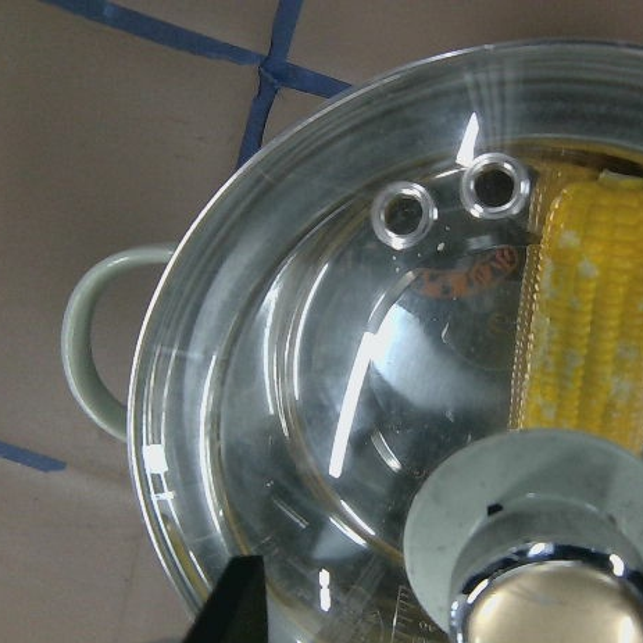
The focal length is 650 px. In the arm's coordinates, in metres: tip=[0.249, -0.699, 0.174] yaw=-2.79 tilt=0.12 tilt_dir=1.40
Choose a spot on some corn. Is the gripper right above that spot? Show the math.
Corn: pixel (600, 318)
Going straight down, the gripper lands at: (457, 565)
Gap right in the image ≈ 0.050 m
Gap up in the image ≈ 0.048 m
Image right, in the arm's axes = (cos(yaw), sin(yaw)) = (cos(-2.79), sin(-2.79)) = (-0.939, -0.344)
Image up, in the arm's axes = (-sin(yaw), cos(yaw)) = (0.344, -0.939)
Move = gap right × image right + gap up × image up = 0.050 × (-0.939, -0.344) + 0.048 × (0.344, -0.939) = (-0.030, -0.062) m
Target = tip + move = (0.249, -0.699) + (-0.030, -0.062) = (0.219, -0.761) m
Distance to move = √((-0.030)² + (-0.062)²) = 0.069 m
Lined up (within 0.02 m)? 0.069 ≥ 0.02, so no
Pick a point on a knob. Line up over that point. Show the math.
Knob: pixel (546, 556)
Going straight down, the gripper lands at: (457, 565)
Gap right in the image ≈ 0.019 m
Gap up in the image ≈ 0.014 m
Image right, in the arm's axes = (cos(yaw), sin(yaw)) = (cos(-2.79), sin(-2.79)) = (-0.939, -0.344)
Image up, in the arm's axes = (-sin(yaw), cos(yaw)) = (0.344, -0.939)
Move = gap right × image right + gap up × image up = 0.019 × (-0.939, -0.344) + 0.014 × (0.344, -0.939) = (-0.013, -0.020) m
Target = tip + move = (0.249, -0.699) + (-0.013, -0.020) = (0.236, -0.719) m
Distance to move = √((-0.013)² + (-0.020)²) = 0.024 m
Lined up already (within 0.02 m)? 0.024 ≥ 0.02, so no
